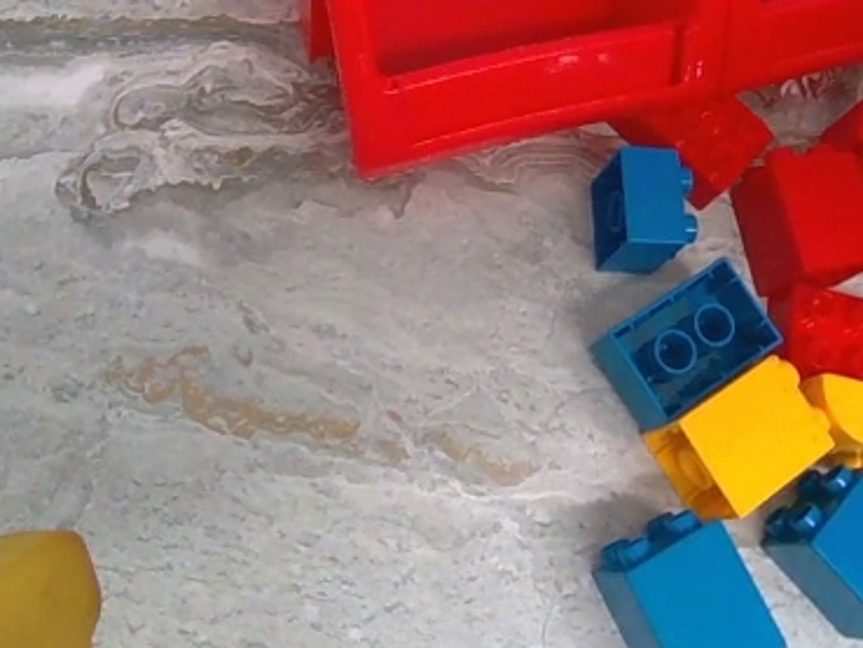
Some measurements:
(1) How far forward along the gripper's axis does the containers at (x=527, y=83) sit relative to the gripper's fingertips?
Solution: 19.5 centimeters
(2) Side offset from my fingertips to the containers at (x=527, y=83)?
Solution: left by 0.7 centimeters
